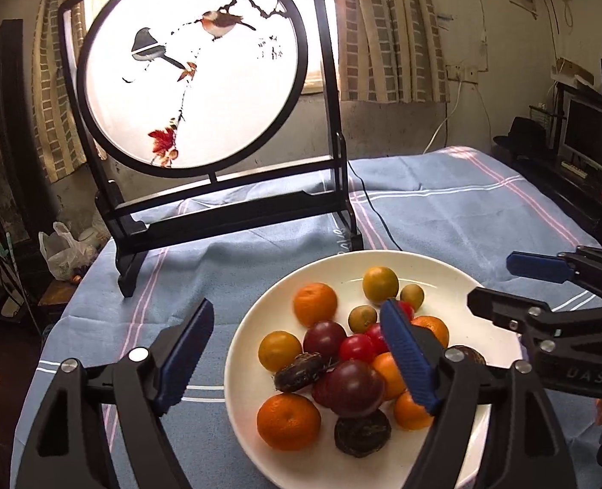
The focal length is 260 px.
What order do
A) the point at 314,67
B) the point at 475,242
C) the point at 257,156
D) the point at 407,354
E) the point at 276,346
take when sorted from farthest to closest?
the point at 257,156 → the point at 314,67 → the point at 475,242 → the point at 276,346 → the point at 407,354

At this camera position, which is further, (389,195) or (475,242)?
(389,195)

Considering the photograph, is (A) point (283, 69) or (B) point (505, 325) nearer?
(B) point (505, 325)

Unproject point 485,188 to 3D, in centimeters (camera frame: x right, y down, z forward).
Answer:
(36.9, -10.8, 42.3)

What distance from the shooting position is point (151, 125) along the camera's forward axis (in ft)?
0.86

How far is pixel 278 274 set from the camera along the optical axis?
0.33 m

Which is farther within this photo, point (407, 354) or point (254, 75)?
point (254, 75)

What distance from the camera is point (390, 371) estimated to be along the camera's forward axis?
0.554 ft

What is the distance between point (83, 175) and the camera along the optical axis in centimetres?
90.8

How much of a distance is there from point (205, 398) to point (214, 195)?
398mm

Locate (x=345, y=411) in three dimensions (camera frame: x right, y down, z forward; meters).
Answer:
(0.029, 0.106, 0.141)

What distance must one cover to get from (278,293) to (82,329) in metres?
0.28

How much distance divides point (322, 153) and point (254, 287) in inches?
32.95

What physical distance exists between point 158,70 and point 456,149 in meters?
0.68

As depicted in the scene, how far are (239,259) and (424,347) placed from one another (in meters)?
0.30

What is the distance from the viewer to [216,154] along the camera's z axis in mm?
307

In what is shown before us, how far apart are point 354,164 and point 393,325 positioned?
19.83 inches

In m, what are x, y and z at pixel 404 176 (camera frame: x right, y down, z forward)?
(0.212, -0.137, 0.494)

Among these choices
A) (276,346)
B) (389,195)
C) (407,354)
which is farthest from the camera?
(389,195)

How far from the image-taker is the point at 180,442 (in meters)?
0.16

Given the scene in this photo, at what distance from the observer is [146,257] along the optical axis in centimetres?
39.0

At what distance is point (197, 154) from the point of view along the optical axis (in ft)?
0.99

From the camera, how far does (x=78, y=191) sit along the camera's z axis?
94.3 centimetres
